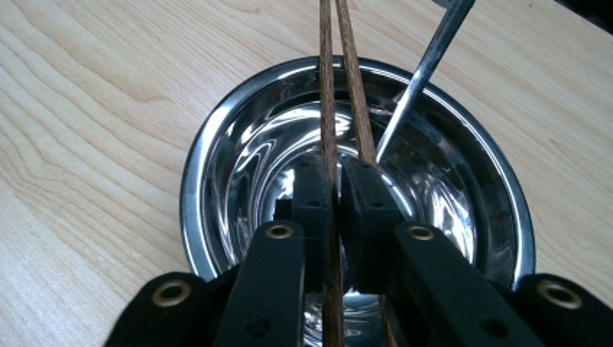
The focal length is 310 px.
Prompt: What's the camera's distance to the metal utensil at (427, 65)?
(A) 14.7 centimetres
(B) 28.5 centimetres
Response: A

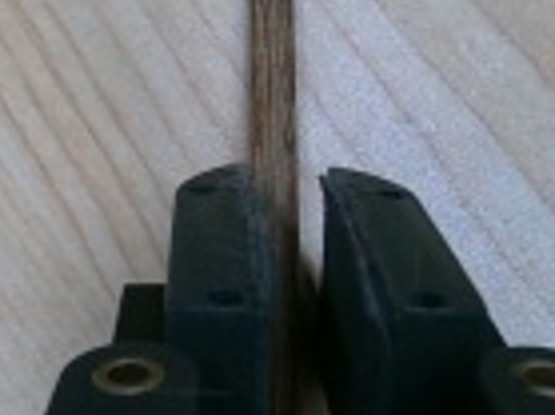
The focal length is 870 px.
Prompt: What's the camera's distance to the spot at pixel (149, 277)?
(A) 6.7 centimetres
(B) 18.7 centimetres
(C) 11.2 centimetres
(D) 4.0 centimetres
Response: C

